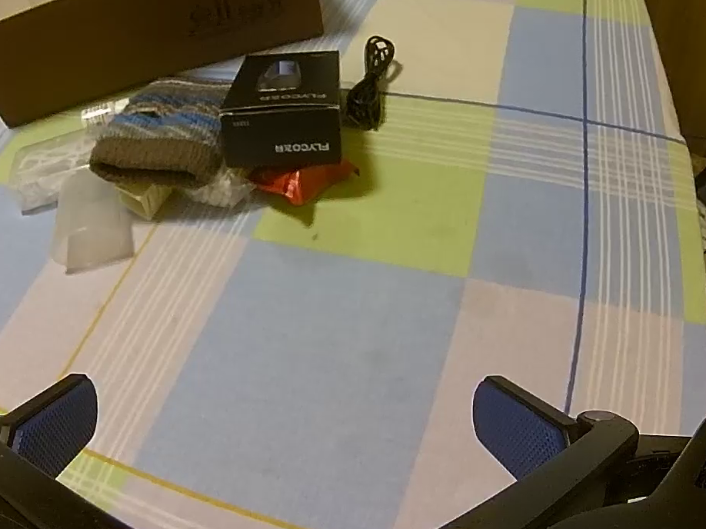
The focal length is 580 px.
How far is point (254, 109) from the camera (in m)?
0.372
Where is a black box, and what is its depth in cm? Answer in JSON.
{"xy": [280, 114], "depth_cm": 37.1}
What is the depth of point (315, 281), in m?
0.375
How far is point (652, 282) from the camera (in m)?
0.329
